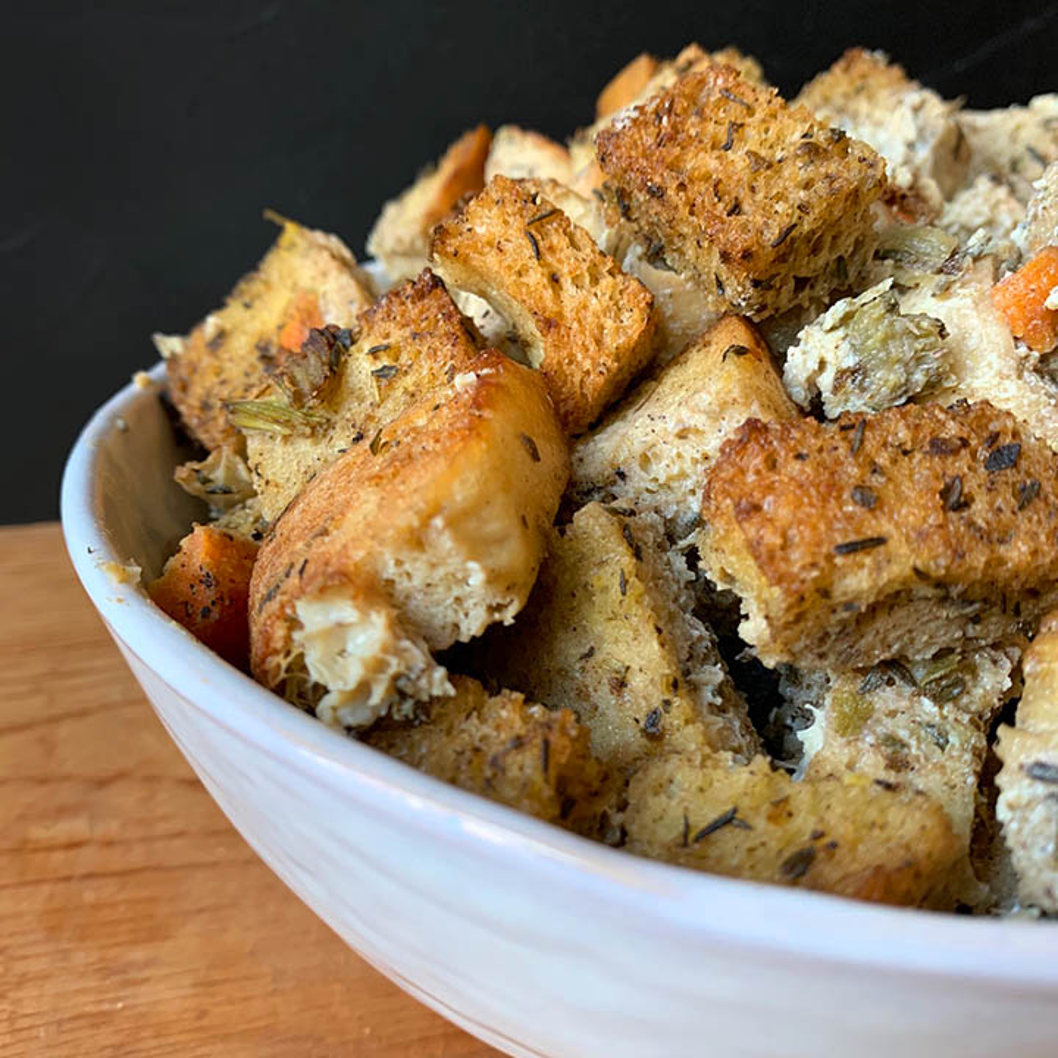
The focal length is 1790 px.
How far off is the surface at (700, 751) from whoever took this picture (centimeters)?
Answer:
Approximately 16.0 cm.
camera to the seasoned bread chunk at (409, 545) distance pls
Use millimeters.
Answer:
The depth is 158 mm.
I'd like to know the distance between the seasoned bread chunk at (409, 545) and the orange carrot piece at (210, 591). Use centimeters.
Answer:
About 3.4 cm.
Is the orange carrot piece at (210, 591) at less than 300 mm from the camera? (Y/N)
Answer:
Y.
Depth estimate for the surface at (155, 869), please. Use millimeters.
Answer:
Its depth is about 224 mm.
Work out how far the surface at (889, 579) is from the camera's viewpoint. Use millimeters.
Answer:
It's 155 mm away.
